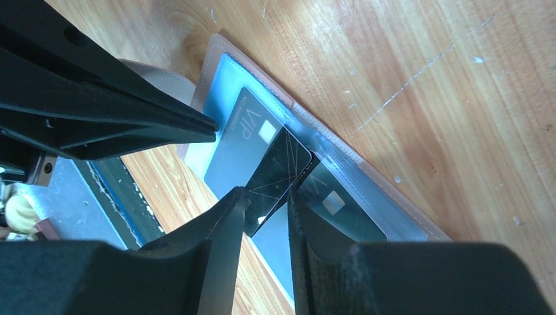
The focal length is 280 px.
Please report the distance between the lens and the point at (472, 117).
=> approximately 0.103 m
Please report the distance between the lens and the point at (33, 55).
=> approximately 0.108 m
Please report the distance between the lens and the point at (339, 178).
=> approximately 0.136 m
